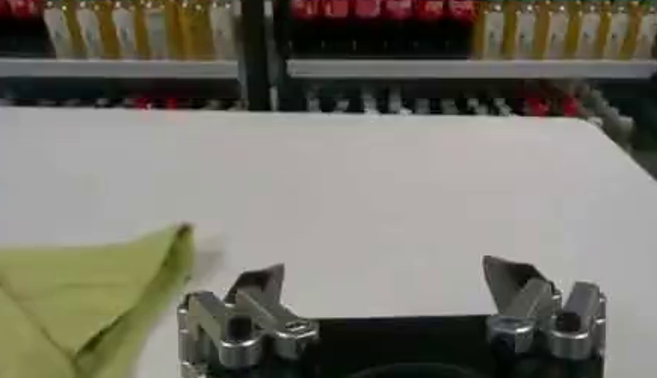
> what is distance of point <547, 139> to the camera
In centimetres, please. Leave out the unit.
60
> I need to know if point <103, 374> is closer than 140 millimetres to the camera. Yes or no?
no
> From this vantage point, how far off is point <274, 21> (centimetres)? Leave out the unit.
104
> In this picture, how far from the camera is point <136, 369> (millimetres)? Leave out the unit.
310
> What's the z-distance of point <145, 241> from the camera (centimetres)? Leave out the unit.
42
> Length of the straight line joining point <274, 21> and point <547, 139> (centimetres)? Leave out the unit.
65
